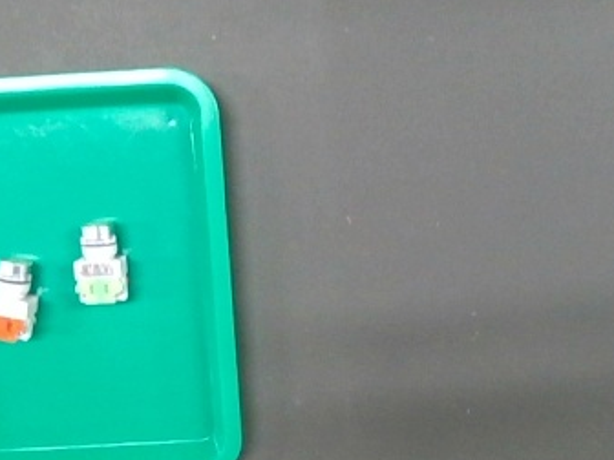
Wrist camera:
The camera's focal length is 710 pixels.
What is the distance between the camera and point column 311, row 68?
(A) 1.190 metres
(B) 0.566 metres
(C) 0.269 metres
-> (B) 0.566 metres
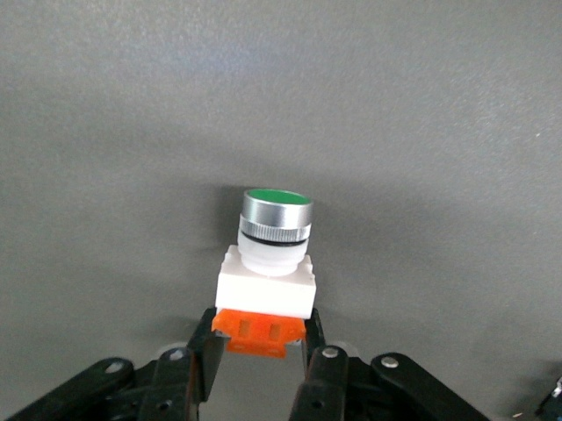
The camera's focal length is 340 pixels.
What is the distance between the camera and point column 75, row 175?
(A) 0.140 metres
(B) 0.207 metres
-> (A) 0.140 metres
